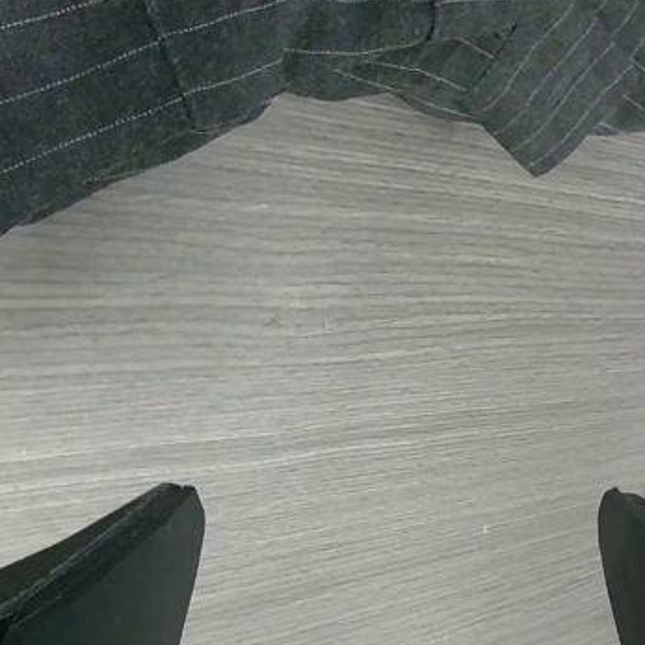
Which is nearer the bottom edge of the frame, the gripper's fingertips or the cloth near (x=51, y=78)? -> The gripper's fingertips.
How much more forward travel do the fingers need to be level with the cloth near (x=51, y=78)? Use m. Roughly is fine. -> Approx. 0.06 meters.
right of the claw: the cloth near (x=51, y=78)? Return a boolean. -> false
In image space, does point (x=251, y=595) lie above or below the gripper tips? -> Below.
